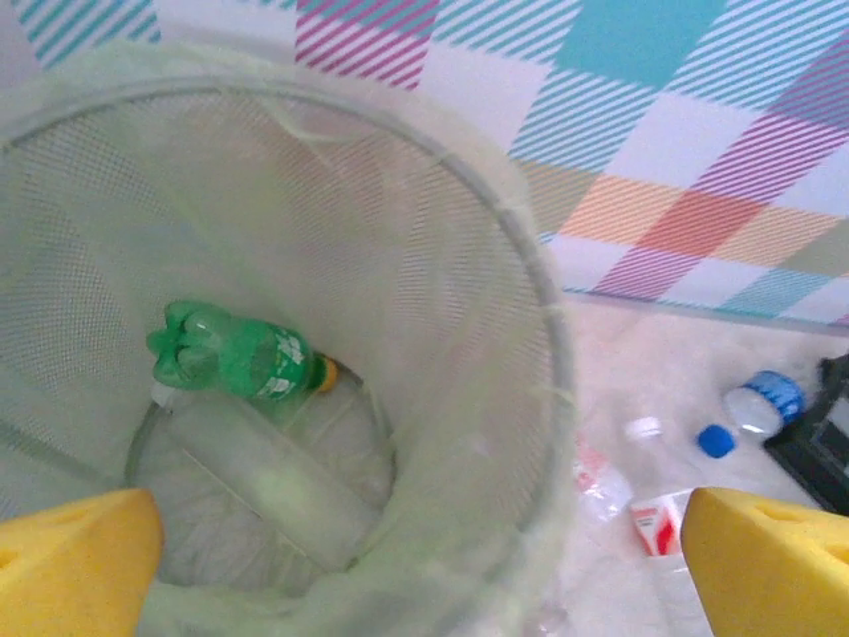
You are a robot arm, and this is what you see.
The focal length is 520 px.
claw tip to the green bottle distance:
31.5 cm
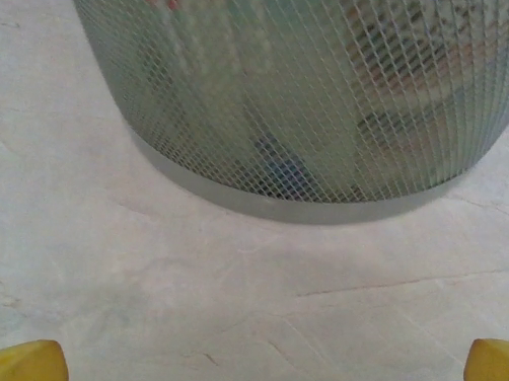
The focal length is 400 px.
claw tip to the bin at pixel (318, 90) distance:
7.3 cm
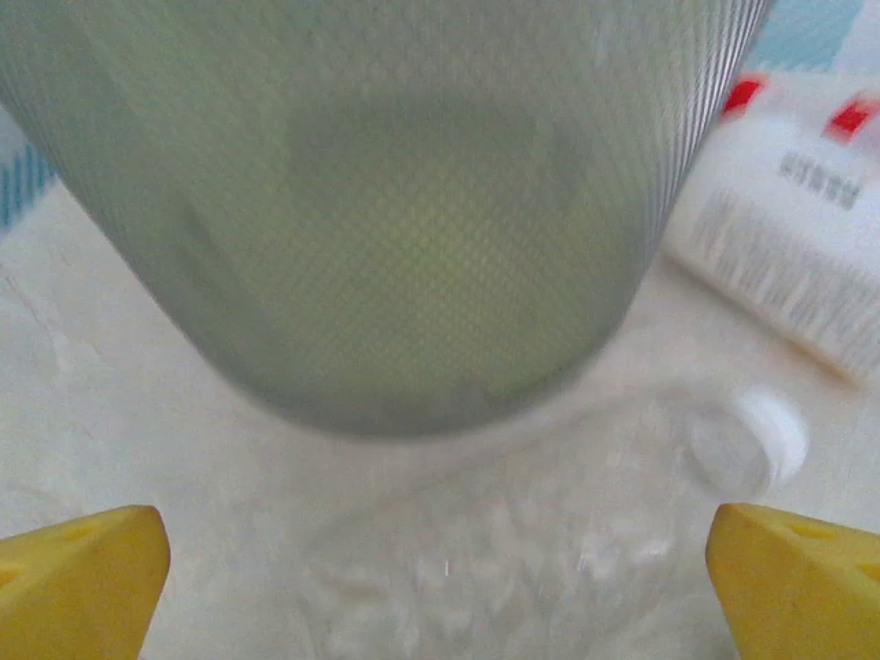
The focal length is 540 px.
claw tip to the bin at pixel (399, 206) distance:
6.4 cm
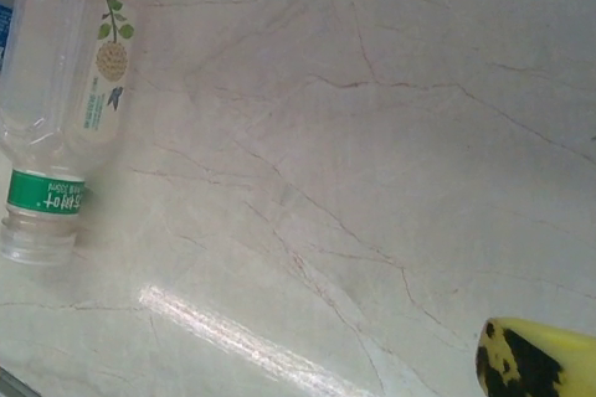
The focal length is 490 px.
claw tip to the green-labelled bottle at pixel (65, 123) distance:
18.7 cm
